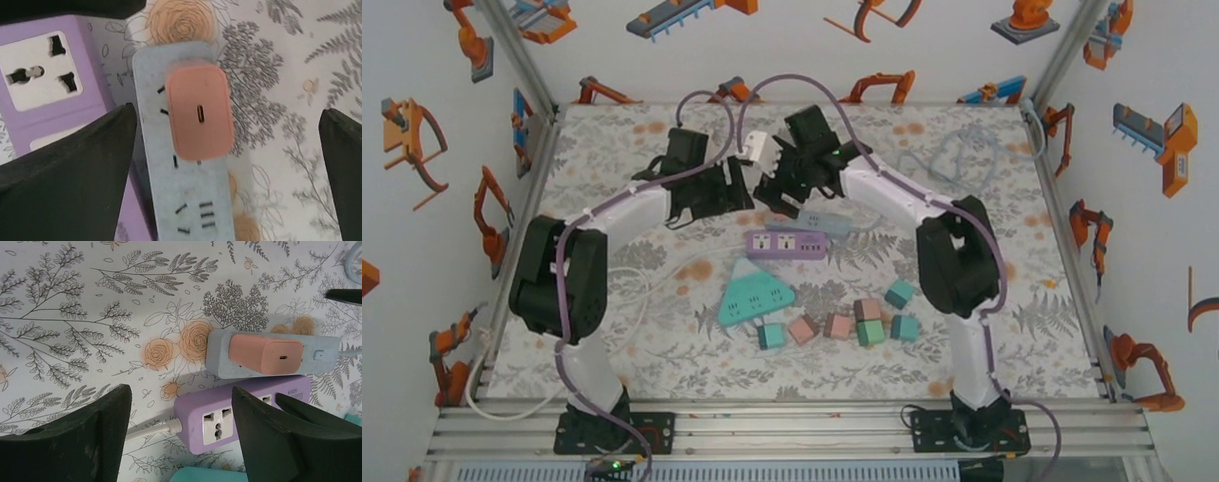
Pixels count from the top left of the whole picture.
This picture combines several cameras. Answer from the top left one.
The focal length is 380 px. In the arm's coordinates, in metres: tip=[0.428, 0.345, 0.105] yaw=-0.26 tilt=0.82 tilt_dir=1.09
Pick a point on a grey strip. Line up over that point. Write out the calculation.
Grey strip: pixel (196, 240)
Going straight down, the gripper lands at: (218, 107)
Error right in the image ≈ -0.003 m
Error up in the image ≈ -0.086 m
Image right, in the arm's axes = (cos(yaw), sin(yaw)) = (cos(-0.26), sin(-0.26)) = (0.966, -0.257)
Image up, in the arm's axes = (-sin(yaw), cos(yaw)) = (0.257, 0.966)
Move = error right × image right + error up × image up = -0.003 × (0.966, -0.257) + (-0.086) × (0.257, 0.966) = (-0.025, -0.082) m
Target = tip + move = (0.428, 0.345) + (-0.025, -0.082) = (0.403, 0.263) m
Distance to move = √((-0.025)² + (-0.082)²) = 0.086 m
Lined up before the move (within 0.02 m)? 0.086 ≥ 0.02, so no
